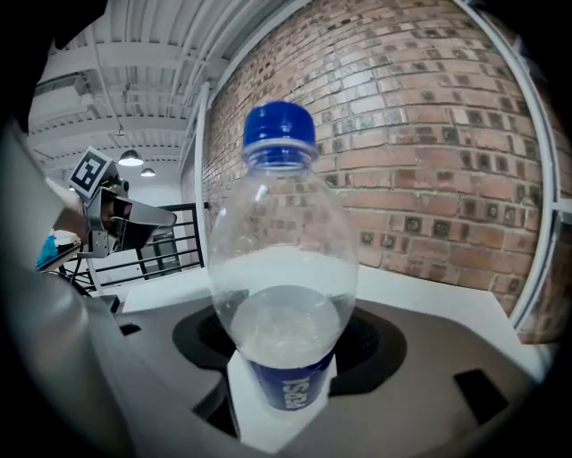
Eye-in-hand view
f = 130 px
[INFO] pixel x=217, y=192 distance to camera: 128.7 centimetres.
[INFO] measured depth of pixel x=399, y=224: 31.8 centimetres.
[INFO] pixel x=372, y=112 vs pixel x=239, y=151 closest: Pixel x=372, y=112.
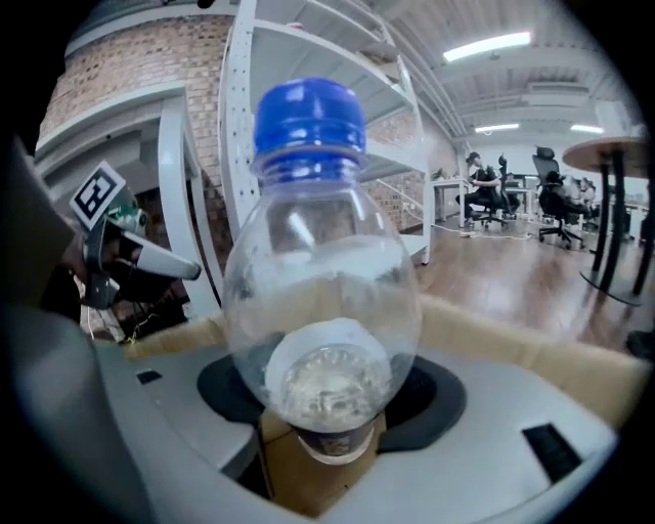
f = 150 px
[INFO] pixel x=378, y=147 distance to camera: 45.7 centimetres.
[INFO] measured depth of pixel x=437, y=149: 239.5 centimetres.
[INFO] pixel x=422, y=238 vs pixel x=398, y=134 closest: Pixel x=422, y=238.
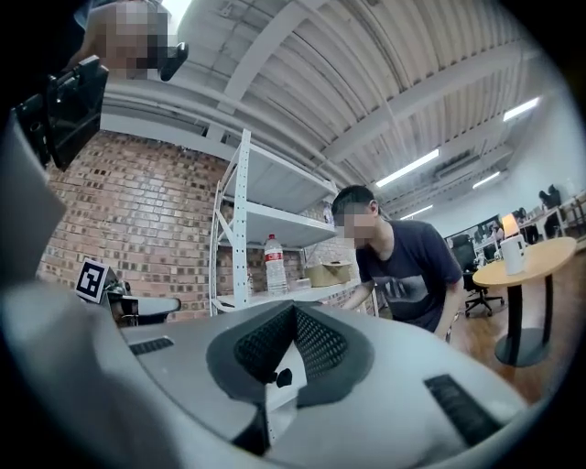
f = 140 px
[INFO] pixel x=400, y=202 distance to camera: 339.8 centimetres.
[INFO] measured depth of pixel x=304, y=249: 152.0 centimetres.
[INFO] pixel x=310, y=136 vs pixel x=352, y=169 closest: Pixel x=310, y=136.
